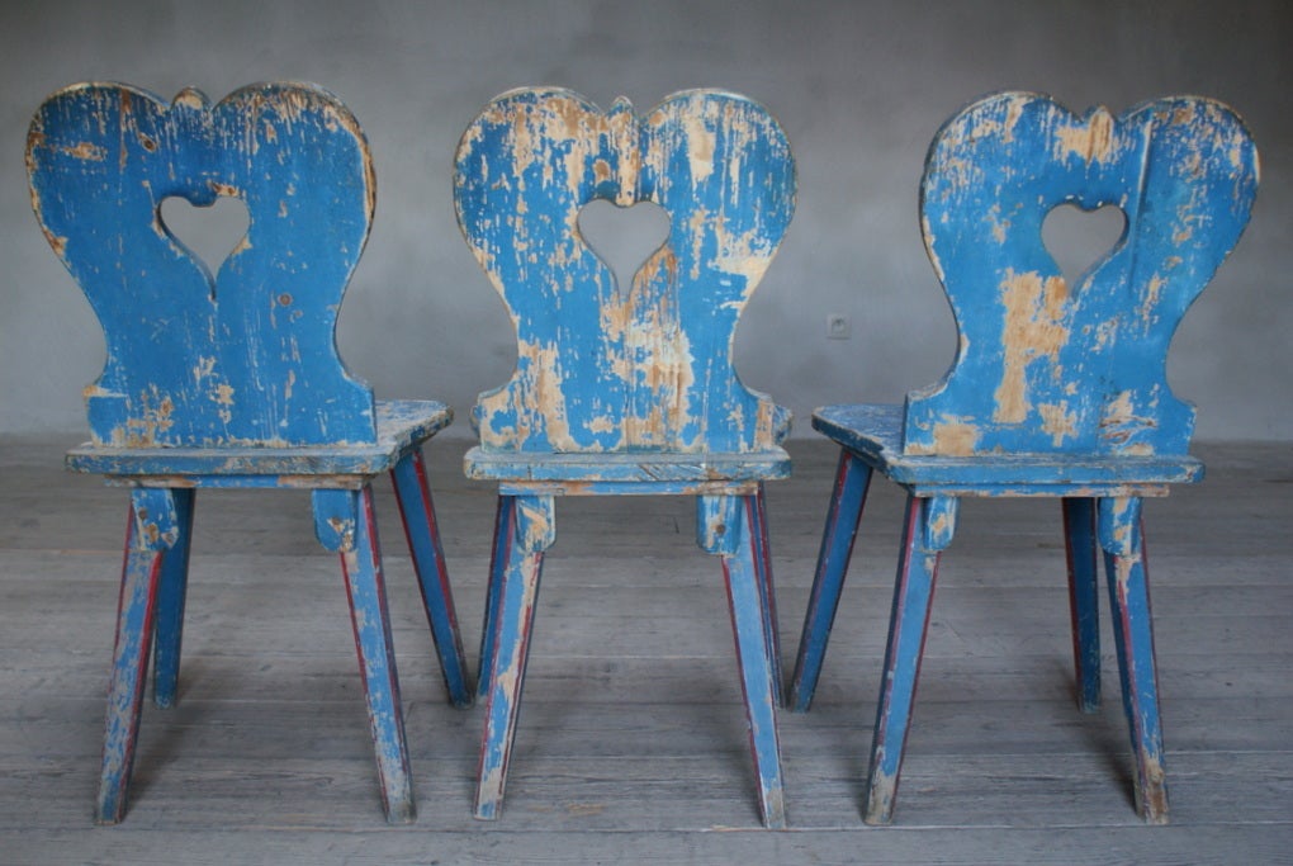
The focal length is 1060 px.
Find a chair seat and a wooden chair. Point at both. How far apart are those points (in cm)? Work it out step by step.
Chair seat: at (275, 462), depth ≈ 124.2 cm
Wooden chair: at (235, 369), depth ≈ 123.4 cm
Difference across the image ≈ 11.8 cm
Depth difference = 124.2 - 123.4 = 0.8 cm
Straight-line distance = sqrt(difference across the image^2 + depth difference^2) = sqrt(11.8^2 + 0.8^2) = 11.8 cm
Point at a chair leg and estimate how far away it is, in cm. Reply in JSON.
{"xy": [372, 635], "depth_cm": 133.1}
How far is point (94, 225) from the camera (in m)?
1.176
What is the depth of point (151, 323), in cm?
121.4
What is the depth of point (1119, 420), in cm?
126.6
